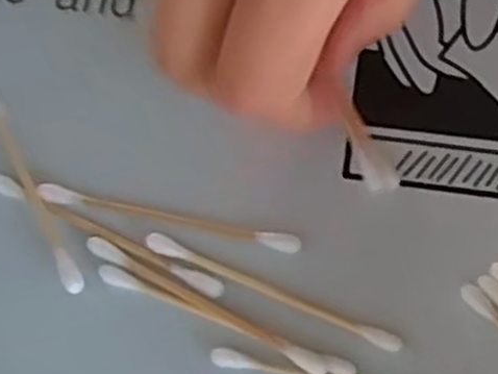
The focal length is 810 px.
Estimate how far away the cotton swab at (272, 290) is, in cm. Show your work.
Edges: (145, 237), (401, 346)
Real span ~ 7.1 cm
Span in pixels = sqrt((401 - 145)**2 + (346 - 237)**2) = 278 px
Distance = focal length * real span / span in pixels = 810 * 7.1 / 278 = 20.7 cm
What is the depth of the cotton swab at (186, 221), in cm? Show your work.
Edges: (38, 189), (301, 245)
Real span ~ 7.1 cm
Span in pixels = sqrt((301 - 38)**2 + (245 - 189)**2) = 269 px
Distance = focal length * real span / span in pixels = 810 * 7.1 / 269 = 21.4 cm
